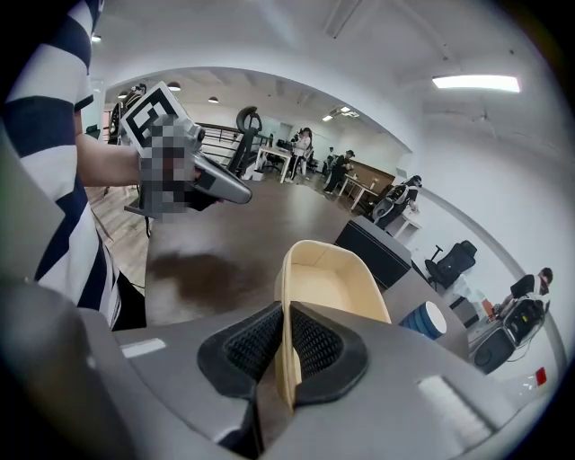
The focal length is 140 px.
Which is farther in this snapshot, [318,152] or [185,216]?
[318,152]

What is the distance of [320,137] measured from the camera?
488.0 centimetres

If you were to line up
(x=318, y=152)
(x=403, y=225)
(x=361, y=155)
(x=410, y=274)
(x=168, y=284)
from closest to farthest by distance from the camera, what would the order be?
(x=168, y=284) < (x=410, y=274) < (x=403, y=225) < (x=361, y=155) < (x=318, y=152)

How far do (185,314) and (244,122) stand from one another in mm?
1025

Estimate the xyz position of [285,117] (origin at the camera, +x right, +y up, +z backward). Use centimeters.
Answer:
(-8.5, 427.9, -423.7)

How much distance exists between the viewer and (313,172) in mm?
5262

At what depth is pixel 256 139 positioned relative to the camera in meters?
3.129

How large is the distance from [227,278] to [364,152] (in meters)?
5.870

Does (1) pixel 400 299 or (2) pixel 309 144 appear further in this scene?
(2) pixel 309 144

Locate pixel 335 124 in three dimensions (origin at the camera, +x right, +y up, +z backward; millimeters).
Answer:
(1949, 4322, -4515)

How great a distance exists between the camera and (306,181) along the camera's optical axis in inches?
171.25

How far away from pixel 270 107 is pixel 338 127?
108.80 inches

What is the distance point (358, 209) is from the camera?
4.414 meters

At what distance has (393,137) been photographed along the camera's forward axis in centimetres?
259.2

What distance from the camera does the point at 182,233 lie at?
0.845 feet

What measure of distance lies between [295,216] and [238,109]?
5.341 meters

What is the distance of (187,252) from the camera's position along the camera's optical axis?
22.7 centimetres
